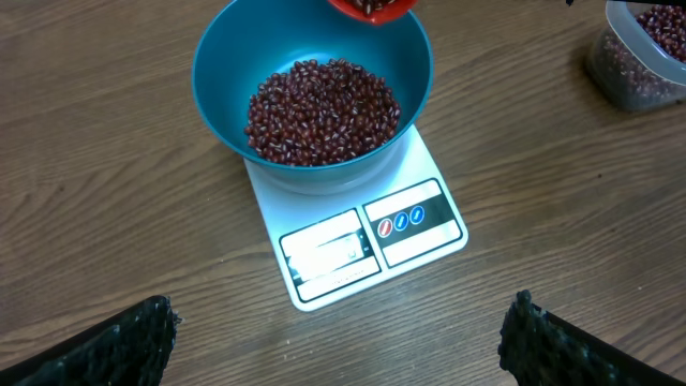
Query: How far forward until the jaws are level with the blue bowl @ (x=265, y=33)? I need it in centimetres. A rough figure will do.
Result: 25 centimetres
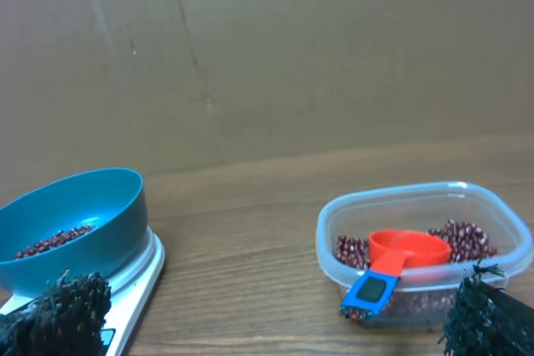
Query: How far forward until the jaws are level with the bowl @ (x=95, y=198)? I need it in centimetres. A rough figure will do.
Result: 31 centimetres
